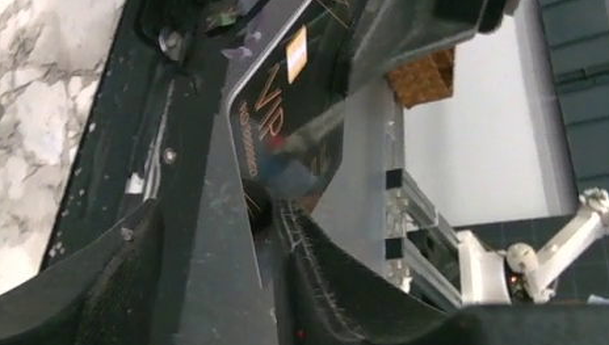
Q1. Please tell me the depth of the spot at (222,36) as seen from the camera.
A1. About 54.1 cm.

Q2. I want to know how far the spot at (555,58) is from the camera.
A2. About 251.9 cm.

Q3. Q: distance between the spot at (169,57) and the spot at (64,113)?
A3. About 12.4 cm.

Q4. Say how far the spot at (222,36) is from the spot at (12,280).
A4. About 31.3 cm.

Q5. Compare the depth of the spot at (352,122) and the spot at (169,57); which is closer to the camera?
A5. The spot at (169,57).

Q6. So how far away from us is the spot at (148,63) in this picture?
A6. About 44.8 cm.

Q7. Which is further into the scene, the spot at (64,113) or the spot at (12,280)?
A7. The spot at (64,113).

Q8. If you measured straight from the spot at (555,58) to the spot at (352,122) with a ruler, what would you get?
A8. About 203.4 cm.

